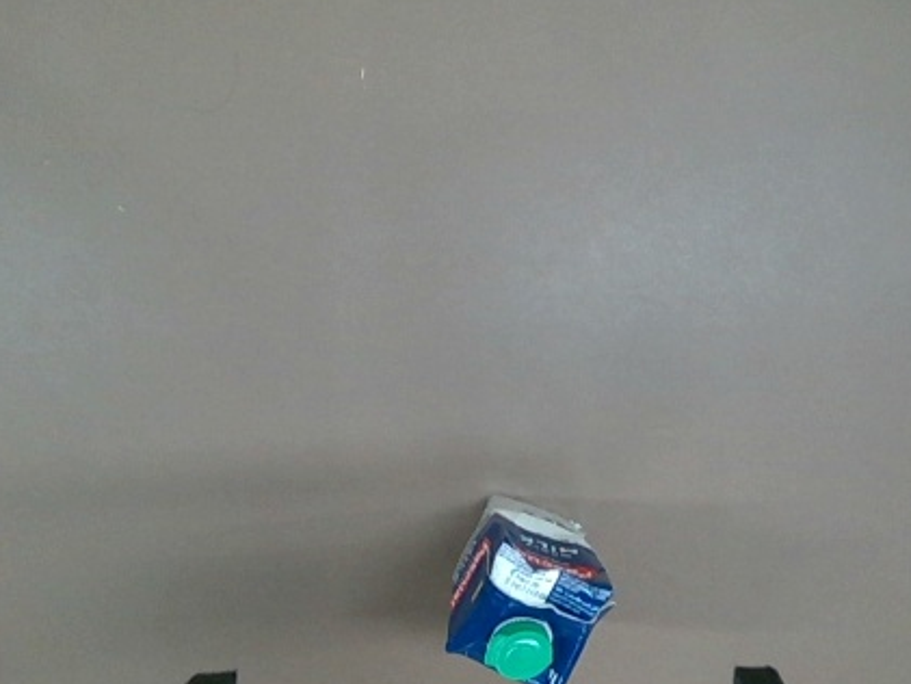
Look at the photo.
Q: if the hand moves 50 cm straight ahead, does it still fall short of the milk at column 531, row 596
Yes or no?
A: no
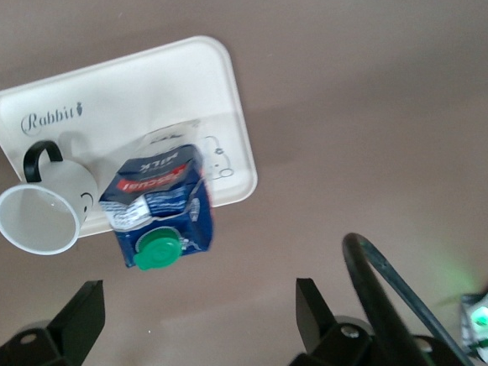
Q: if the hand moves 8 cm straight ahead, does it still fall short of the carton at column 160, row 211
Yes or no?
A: yes
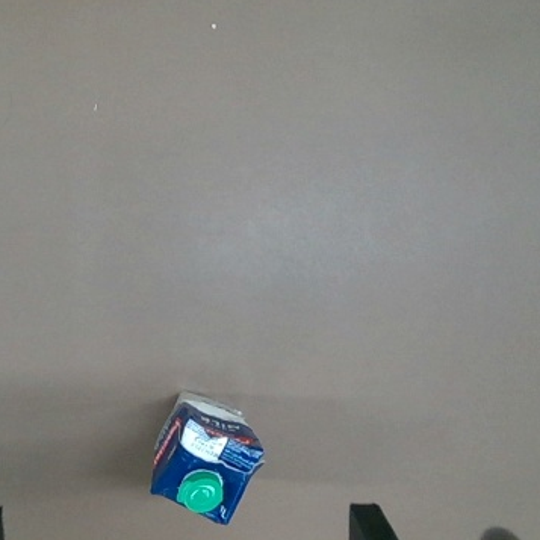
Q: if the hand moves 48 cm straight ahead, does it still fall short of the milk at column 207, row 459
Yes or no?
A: no
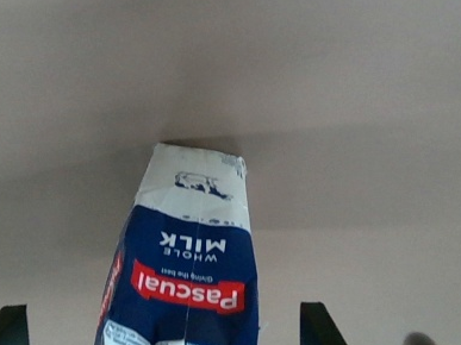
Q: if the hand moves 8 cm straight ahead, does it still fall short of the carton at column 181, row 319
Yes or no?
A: no
